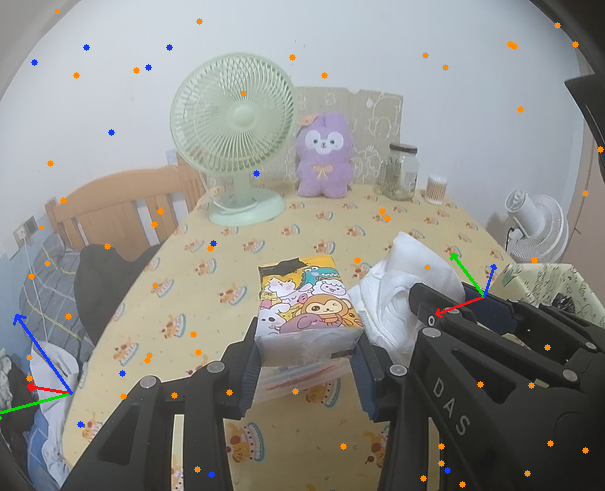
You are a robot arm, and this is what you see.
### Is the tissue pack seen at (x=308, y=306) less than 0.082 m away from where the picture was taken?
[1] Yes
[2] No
2

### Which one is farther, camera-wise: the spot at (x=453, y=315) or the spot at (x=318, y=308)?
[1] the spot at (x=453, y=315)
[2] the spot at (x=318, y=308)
2

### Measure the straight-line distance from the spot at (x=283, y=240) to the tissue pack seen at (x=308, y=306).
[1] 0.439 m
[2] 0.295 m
2

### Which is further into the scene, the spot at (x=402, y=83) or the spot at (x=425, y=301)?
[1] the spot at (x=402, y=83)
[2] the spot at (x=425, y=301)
1

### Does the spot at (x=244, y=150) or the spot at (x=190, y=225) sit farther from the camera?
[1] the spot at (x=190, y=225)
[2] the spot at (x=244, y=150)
1

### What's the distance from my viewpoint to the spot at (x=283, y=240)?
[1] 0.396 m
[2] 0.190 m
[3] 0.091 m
1

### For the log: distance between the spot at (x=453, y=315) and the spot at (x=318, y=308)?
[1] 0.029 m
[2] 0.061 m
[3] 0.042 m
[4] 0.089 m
2

